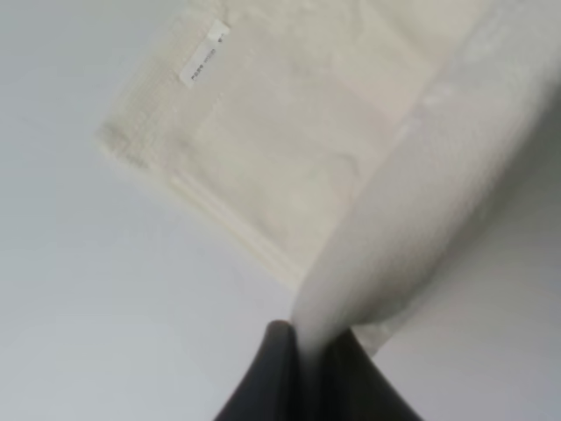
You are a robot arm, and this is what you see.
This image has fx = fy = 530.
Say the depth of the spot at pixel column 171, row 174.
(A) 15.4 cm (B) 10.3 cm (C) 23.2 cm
(C) 23.2 cm
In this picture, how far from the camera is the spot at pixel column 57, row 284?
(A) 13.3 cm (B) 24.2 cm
(B) 24.2 cm
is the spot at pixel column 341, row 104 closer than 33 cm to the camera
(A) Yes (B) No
(A) Yes
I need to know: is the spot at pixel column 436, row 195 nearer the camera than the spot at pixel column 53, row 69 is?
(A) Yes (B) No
(A) Yes
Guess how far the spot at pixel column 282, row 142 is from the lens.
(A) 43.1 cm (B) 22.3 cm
(B) 22.3 cm
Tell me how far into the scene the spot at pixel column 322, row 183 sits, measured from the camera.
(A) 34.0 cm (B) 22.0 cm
(B) 22.0 cm
